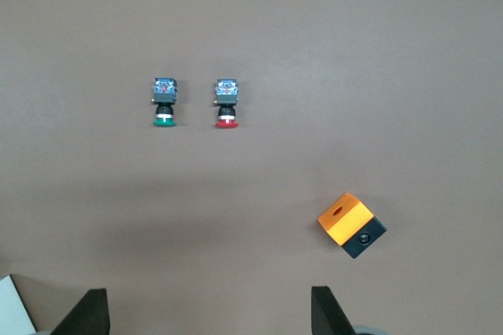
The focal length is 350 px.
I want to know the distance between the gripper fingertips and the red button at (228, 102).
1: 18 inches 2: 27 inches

1

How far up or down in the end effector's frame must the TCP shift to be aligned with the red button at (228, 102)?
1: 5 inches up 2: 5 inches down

1

